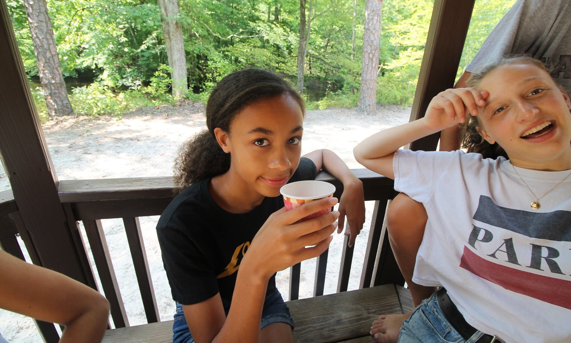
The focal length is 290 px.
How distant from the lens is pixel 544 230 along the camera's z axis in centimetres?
106

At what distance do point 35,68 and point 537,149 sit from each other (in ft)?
26.4

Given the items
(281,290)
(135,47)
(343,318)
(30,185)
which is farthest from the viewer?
(135,47)

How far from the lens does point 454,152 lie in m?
1.36

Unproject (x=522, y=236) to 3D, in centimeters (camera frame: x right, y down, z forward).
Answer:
(90, 25, 109)

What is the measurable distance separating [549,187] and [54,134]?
8.05 m

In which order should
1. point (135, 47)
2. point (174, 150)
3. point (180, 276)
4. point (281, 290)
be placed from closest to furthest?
point (180, 276), point (281, 290), point (174, 150), point (135, 47)

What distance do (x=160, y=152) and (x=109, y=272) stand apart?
5.32 m

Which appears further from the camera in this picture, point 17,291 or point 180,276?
point 180,276

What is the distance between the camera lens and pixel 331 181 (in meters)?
1.54

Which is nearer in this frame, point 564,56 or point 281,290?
point 564,56

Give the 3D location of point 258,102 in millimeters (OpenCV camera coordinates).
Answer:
(-100, -255, 1061)

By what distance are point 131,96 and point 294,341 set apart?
27.5ft

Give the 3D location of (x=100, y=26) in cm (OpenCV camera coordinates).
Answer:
(-520, -408, 803)

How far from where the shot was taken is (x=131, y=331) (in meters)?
1.59

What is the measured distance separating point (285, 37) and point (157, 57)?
13.5 feet

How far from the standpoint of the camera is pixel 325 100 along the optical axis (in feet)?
25.3

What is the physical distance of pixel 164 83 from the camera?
26.1ft

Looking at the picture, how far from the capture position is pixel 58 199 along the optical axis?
4.33 feet

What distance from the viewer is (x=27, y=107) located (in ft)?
3.82

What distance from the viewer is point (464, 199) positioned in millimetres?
1219

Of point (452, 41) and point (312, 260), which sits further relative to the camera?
point (312, 260)

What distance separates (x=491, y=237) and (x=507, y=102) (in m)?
0.54
